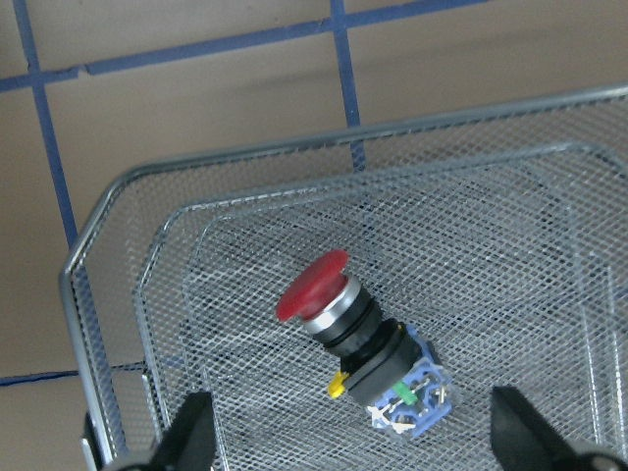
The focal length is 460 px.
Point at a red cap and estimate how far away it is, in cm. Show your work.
Location: (317, 287)
Opposite edges: (282, 321), (347, 256)
Apparent span = √((347 − 282)² + (321 − 256)²) = 92 px
Real span ≈ 4.7 cm
Distance = focal length × real span ÷ apparent span = 460 × 4.7 ÷ 92 = 23.5 cm
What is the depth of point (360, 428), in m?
0.311
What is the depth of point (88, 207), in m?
0.367
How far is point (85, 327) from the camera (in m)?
0.186
